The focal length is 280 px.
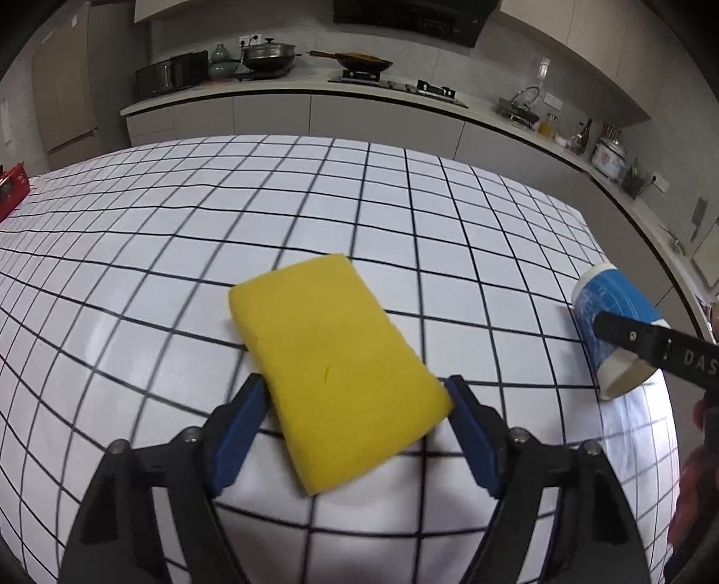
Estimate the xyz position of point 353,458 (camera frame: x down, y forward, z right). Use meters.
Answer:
(0.058, 0.085, -0.002)

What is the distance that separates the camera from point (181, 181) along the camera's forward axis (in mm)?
226

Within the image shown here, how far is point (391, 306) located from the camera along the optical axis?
154 mm

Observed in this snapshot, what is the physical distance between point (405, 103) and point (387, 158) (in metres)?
1.138

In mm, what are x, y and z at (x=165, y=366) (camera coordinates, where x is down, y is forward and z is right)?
(36, 110, -96)

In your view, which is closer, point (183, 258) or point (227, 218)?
point (183, 258)

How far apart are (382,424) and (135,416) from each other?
11.5 centimetres

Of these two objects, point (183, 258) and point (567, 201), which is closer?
point (183, 258)

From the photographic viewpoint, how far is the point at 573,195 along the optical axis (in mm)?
1259

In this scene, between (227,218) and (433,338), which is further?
(227,218)

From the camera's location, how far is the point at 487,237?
216mm

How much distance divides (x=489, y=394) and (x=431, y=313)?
0.184 feet

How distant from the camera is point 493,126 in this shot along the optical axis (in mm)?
1126

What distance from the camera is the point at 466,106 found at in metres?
1.120

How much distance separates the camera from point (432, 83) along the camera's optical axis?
4.577 ft

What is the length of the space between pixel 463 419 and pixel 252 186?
238mm

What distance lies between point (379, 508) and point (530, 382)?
0.107m

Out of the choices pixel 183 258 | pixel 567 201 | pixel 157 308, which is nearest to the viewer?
pixel 157 308

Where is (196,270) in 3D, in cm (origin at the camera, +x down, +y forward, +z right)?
(-1.5, 15.3, -10.2)

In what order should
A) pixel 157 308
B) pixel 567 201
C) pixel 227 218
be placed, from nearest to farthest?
pixel 157 308 < pixel 227 218 < pixel 567 201

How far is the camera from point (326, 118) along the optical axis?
118.7cm

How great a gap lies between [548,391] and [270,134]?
155.6 cm

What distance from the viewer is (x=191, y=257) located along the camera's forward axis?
16.0 cm
